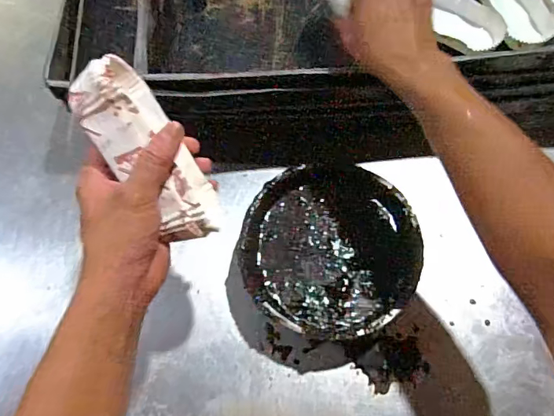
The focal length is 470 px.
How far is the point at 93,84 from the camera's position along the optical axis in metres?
0.336

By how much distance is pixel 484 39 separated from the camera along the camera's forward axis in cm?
52.3

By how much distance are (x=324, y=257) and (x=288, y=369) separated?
0.419ft

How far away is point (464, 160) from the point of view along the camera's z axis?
1.179ft

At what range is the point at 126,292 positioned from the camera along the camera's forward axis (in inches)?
13.40

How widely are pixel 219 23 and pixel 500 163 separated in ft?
1.342

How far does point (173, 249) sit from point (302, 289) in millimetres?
164

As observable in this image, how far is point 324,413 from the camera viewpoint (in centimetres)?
52.7

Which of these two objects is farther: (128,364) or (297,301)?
(297,301)

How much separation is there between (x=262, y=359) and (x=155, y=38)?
398 millimetres

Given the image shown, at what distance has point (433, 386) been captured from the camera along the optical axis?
52.7 cm

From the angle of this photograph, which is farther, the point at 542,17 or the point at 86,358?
the point at 542,17

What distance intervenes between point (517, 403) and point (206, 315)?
1.185 ft

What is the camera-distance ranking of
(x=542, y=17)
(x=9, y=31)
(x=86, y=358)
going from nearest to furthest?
(x=86, y=358) → (x=542, y=17) → (x=9, y=31)

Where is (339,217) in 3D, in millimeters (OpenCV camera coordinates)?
(75, 10, 550)

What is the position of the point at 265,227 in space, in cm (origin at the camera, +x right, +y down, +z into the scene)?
(-1.1, 2.1, 54.7)

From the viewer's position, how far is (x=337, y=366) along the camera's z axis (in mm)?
539

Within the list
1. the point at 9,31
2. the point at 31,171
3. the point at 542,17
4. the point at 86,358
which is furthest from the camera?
the point at 9,31

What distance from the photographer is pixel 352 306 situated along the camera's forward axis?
52.2 cm

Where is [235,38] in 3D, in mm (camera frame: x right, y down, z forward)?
(-52, -219, 589)

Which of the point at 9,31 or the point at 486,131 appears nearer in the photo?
the point at 486,131

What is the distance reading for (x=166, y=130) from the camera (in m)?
0.348

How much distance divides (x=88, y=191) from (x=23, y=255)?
11.86 inches
